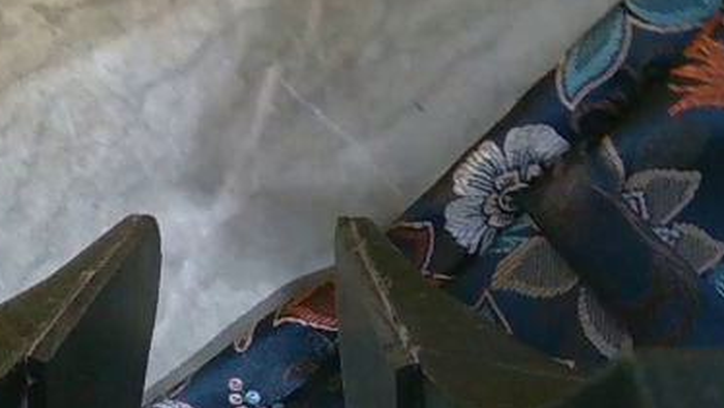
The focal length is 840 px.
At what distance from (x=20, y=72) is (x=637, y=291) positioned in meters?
0.123

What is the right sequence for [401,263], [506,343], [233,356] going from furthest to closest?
[233,356]
[401,263]
[506,343]

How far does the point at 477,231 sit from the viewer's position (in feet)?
0.466

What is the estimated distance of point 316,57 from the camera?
0.149m

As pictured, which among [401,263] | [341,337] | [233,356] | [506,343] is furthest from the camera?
[233,356]

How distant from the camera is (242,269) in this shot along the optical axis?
0.539 feet

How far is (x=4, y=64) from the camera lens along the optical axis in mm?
166

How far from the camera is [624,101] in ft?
0.433

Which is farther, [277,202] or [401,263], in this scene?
[277,202]

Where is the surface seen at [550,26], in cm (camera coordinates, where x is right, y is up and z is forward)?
(3.0, 2.9, 13.7)

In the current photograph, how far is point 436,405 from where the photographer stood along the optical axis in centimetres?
6.9

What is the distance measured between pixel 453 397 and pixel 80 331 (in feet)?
0.148

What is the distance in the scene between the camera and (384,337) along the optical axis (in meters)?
0.091

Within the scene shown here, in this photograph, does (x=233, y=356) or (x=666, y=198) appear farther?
(x=233, y=356)

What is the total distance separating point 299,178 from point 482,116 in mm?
36

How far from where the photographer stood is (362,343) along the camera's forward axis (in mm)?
107

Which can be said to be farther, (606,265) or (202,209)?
(202,209)

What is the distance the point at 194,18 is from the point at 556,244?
7.6 centimetres

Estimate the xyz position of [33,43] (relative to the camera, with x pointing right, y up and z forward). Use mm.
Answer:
(-67, 33, 163)

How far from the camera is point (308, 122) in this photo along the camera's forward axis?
0.500 ft

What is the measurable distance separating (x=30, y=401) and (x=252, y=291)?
91 mm

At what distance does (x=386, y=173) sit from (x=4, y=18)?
85 mm

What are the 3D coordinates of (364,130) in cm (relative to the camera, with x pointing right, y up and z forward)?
(0.0, 1.3, 15.0)
